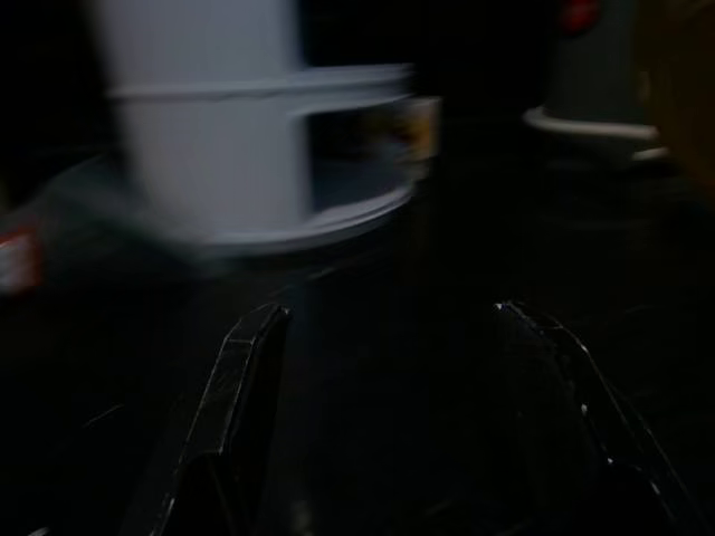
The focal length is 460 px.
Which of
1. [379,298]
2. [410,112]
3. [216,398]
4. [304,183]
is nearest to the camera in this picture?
[216,398]

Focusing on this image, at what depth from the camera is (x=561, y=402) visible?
76mm

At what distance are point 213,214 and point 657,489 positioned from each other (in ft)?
1.058

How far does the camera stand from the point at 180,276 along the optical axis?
30.0cm

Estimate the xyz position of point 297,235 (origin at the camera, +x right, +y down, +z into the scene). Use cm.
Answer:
(-4.7, -2.0, 33.5)

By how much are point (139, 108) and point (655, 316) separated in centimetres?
35.7

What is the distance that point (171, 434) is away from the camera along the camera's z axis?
0.068 meters

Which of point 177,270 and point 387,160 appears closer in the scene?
point 177,270

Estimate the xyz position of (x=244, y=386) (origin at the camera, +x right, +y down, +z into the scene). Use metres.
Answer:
(-0.019, 0.020, 0.074)

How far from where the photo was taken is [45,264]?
28.6cm

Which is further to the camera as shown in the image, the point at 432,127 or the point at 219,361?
the point at 432,127

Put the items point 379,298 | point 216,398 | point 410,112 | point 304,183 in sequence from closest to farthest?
1. point 216,398
2. point 379,298
3. point 304,183
4. point 410,112

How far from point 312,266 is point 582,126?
1.138 ft

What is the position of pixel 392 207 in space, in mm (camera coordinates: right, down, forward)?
(25, -46, 378)

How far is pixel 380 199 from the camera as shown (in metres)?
0.383

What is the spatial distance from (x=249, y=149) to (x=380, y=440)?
0.226 m

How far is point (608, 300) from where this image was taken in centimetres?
24.7

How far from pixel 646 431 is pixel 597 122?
0.501m

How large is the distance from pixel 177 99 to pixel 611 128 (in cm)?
41.2

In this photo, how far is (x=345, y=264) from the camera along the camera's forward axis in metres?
0.309

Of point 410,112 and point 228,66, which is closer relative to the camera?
point 228,66

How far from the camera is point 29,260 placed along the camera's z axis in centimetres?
28.6

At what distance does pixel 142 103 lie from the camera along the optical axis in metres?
0.331
